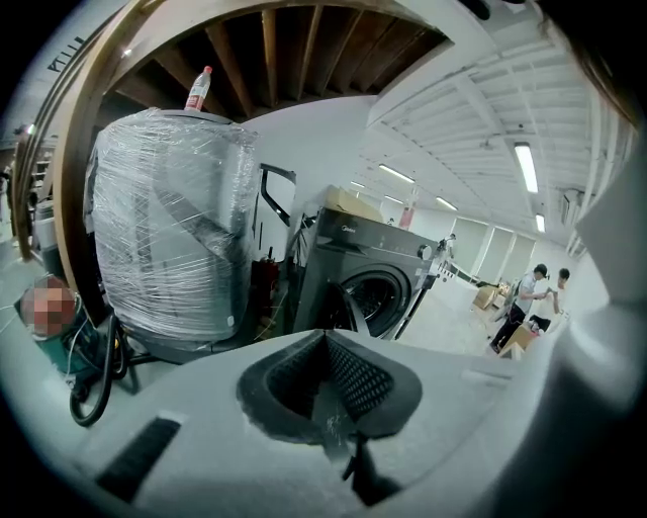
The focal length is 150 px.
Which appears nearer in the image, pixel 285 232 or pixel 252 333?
pixel 252 333

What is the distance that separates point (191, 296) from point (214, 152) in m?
0.476

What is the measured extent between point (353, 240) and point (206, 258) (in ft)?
1.607

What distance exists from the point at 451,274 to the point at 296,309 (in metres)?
3.724

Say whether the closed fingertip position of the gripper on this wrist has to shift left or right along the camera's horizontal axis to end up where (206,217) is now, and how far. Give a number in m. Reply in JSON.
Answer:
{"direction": "left", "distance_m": 0.369}

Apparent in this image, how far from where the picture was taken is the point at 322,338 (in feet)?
0.317

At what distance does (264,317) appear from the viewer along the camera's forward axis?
1.012 m

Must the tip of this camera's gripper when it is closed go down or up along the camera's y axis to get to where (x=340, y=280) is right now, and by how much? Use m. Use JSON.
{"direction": "down", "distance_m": 0.043}

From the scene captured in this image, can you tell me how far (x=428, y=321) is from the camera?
6.625 feet

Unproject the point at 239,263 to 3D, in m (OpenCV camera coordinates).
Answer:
(-0.327, 0.034, 0.544)

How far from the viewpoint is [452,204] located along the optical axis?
4.500 meters

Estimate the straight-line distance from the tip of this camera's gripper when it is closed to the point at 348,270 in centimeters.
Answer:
44.4

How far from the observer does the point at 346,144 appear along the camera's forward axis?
1.632 metres

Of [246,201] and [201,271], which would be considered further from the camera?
[246,201]

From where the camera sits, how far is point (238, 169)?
42.8 centimetres

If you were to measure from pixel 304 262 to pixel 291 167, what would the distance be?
4.846 ft

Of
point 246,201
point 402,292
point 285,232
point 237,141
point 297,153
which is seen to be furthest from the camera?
point 297,153

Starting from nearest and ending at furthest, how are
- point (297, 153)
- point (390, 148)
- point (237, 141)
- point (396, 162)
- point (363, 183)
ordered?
point (237, 141) → point (297, 153) → point (390, 148) → point (396, 162) → point (363, 183)

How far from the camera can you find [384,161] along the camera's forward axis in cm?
358.6

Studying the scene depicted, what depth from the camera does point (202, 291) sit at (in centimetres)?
44.1

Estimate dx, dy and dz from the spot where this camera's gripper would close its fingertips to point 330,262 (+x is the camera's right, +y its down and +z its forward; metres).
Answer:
(0.013, -0.027, 0.415)

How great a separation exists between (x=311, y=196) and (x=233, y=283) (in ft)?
4.941

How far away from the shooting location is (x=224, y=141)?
34.8 centimetres

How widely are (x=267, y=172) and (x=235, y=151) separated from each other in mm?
793

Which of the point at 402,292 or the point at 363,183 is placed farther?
the point at 363,183

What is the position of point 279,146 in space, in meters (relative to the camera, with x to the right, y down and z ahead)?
(-0.488, -1.194, 1.439)

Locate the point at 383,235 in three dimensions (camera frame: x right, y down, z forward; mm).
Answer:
(214, -71, 527)
